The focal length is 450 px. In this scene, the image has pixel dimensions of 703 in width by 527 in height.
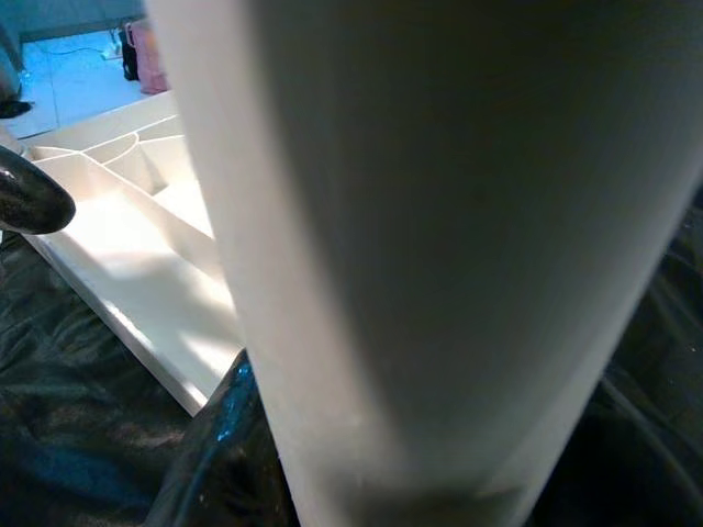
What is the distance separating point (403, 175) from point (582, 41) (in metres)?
0.02

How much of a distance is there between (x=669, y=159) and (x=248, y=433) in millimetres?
61

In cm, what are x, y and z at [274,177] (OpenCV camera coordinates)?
(-0.8, -0.9, 4.7)

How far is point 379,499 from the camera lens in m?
0.06

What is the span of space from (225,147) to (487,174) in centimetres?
2.8

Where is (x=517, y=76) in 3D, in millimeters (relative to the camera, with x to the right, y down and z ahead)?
(15, -17, 40)

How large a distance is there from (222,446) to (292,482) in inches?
0.44

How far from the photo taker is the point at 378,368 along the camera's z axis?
0.06 metres

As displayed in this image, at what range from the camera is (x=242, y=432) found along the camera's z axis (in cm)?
6.1

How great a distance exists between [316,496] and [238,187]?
4.2 cm

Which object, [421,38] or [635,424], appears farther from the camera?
[635,424]

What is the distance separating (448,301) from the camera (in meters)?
0.05

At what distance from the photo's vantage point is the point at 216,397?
67 mm

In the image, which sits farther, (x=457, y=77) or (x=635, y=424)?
(x=635, y=424)

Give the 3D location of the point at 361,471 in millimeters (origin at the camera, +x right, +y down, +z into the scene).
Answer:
(1, 27, 57)

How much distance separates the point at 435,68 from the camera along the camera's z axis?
0.132ft

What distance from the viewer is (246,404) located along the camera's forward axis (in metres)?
0.06

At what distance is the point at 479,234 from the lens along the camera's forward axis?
0.05 meters

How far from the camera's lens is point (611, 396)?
6.4 cm

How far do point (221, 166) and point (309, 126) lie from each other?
1.3 cm
